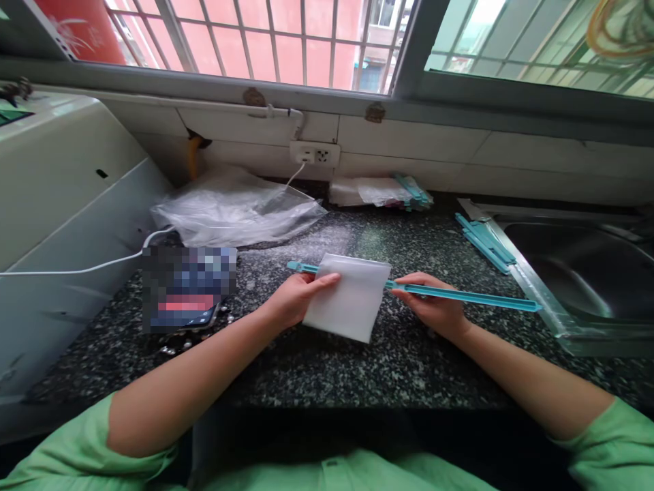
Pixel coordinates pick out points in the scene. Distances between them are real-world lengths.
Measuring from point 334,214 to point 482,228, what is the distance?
349 mm

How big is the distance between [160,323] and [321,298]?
0.728 feet

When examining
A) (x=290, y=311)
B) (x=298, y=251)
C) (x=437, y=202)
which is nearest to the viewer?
(x=290, y=311)

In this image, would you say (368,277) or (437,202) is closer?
(368,277)

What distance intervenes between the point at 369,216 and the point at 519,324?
373 mm

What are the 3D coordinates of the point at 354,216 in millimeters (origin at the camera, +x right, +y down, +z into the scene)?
(66, -89, 496)

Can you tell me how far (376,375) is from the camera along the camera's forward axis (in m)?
0.265

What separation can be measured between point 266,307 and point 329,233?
0.810 ft

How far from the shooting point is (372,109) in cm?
42.7

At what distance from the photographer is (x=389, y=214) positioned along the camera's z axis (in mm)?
507

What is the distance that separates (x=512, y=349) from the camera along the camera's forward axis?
240mm

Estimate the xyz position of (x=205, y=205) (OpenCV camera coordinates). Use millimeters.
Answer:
(-254, -113, 472)

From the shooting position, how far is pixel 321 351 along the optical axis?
286 millimetres

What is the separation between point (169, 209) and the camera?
17.16 inches

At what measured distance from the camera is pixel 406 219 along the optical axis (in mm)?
496

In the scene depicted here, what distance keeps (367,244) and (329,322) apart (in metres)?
0.218

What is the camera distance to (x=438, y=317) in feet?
0.838

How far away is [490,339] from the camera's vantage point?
0.249 metres

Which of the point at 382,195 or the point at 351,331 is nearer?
the point at 351,331

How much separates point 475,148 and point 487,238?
0.287m

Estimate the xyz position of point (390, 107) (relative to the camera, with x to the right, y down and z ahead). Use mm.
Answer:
(129, -368, 422)

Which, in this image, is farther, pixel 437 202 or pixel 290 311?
pixel 437 202

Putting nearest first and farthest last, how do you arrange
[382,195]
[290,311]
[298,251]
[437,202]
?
[290,311]
[298,251]
[382,195]
[437,202]
